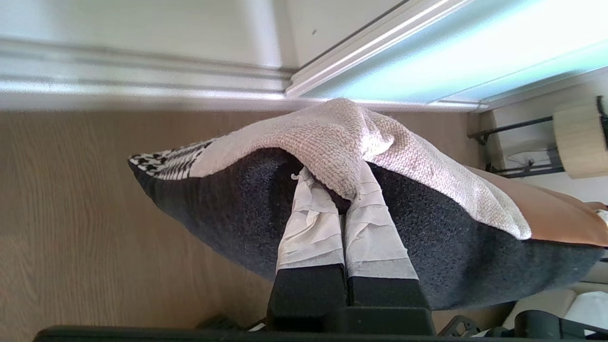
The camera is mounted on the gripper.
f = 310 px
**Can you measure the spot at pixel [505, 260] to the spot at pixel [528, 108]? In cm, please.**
170.6

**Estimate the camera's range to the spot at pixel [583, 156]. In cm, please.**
130.2

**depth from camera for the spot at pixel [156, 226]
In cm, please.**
69.5

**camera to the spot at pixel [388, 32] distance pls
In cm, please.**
64.3

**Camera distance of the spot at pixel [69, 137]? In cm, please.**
62.0

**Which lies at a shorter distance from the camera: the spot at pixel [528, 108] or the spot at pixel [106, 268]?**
spot at pixel [106, 268]

